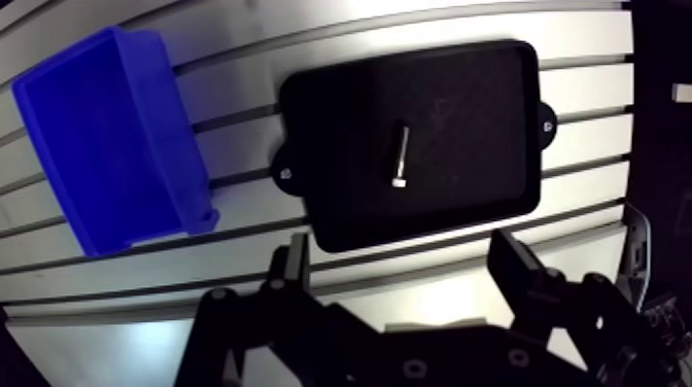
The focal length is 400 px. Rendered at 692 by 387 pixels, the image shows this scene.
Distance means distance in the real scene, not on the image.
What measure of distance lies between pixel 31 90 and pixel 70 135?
55 mm

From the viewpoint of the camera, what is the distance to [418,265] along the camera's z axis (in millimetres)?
364

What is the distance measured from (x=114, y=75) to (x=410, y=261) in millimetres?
310

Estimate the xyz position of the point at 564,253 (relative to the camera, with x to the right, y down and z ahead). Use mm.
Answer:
(237, 57, 348)

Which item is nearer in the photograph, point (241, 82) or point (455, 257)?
point (241, 82)

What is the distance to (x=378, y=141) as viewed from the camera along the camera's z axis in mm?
305

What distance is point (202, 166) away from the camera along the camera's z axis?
31.1 centimetres

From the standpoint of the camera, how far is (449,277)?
0.36m

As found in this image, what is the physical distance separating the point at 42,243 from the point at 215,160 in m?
0.24

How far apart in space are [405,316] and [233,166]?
0.22 metres

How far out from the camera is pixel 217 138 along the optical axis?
0.31 meters

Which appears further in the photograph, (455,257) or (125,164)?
(455,257)

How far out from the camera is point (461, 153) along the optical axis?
310 millimetres

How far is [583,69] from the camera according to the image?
280mm

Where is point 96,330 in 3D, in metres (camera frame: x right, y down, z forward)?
(-0.279, 0.158, 0.390)

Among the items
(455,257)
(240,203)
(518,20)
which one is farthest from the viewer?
(455,257)

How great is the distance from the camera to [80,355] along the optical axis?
41.3cm
